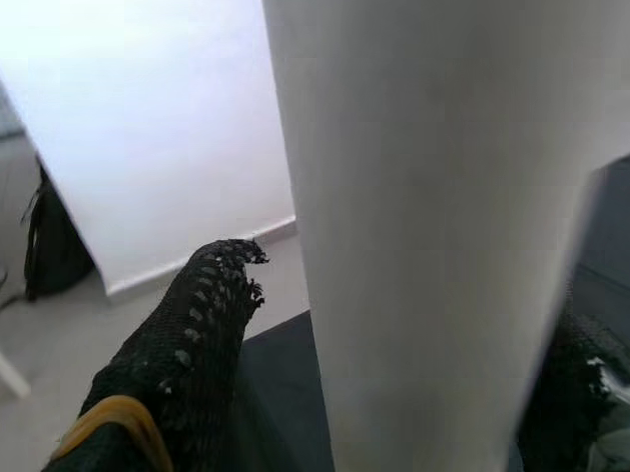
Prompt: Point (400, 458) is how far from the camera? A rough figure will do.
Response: 68 mm.

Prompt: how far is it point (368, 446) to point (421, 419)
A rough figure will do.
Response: 15 mm.

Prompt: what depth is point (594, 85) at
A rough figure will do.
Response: 40 mm.

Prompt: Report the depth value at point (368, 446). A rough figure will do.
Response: 71 mm.

